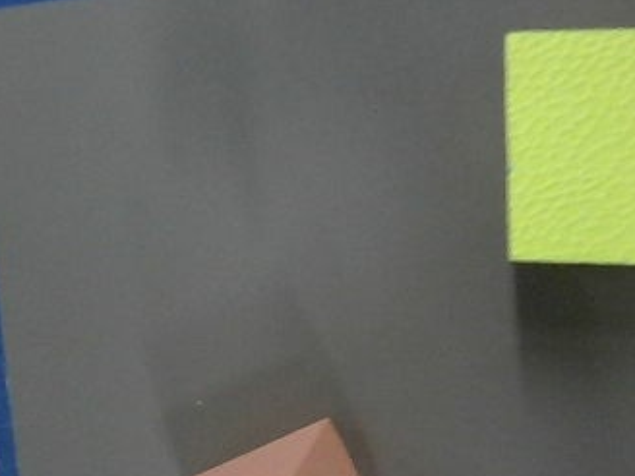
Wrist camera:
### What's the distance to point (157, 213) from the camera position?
Estimated at 311mm.

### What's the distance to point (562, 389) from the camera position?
Estimated at 290mm.

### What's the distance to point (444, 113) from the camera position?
Estimated at 286mm.

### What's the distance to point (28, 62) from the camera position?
Estimated at 315mm.

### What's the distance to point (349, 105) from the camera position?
Estimated at 292mm.

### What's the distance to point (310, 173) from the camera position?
Estimated at 298mm.

